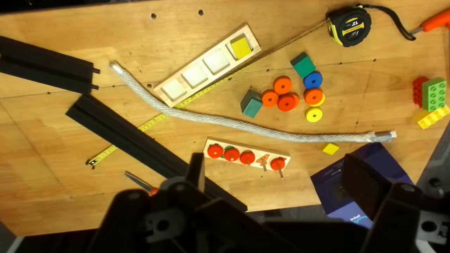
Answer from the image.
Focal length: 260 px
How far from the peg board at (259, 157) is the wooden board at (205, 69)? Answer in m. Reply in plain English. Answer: Measured point to point, the wooden board at (205, 69) and the peg board at (259, 157) are 0.268 meters apart.
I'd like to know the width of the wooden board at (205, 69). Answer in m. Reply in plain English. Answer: To fit around the wooden board at (205, 69), the fingers should spread 0.056 meters.
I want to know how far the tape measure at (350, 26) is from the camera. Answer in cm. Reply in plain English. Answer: The tape measure at (350, 26) lies at roughly 43.2 centimeters from the camera.
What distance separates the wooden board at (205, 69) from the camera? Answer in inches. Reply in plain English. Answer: From the viewpoint of this photo, the wooden board at (205, 69) is 19.3 inches away.
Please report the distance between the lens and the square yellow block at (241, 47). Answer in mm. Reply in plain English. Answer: The square yellow block at (241, 47) is at a depth of 465 millimeters.
